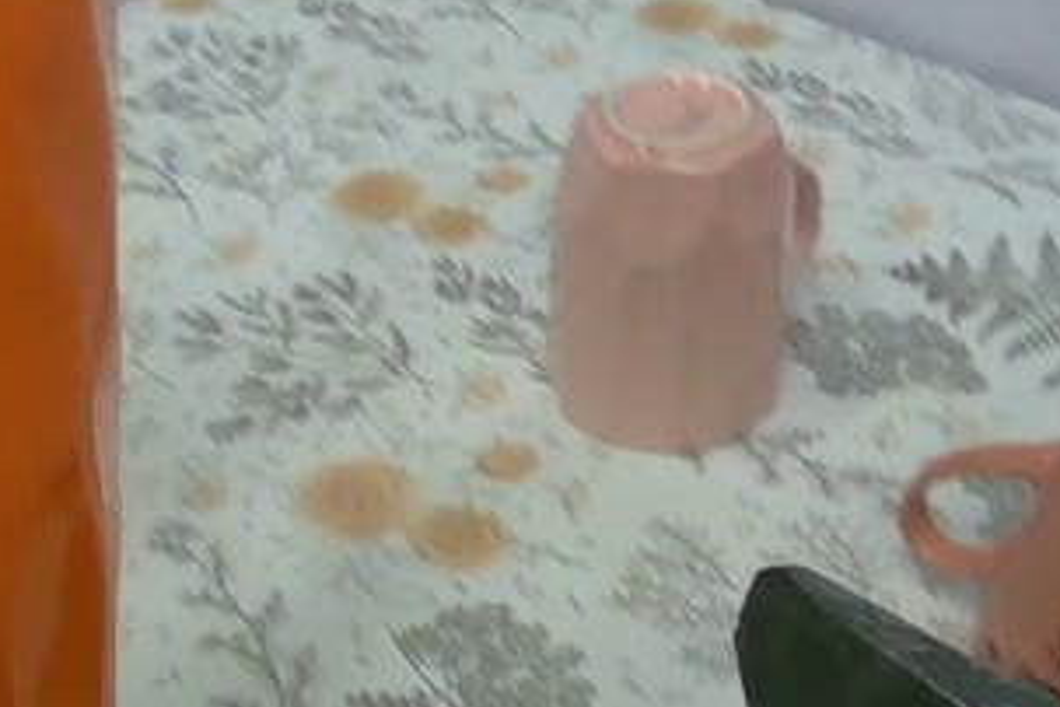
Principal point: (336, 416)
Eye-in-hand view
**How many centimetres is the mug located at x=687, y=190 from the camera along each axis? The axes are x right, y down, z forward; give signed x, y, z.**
10.7, -6.9, 46.1

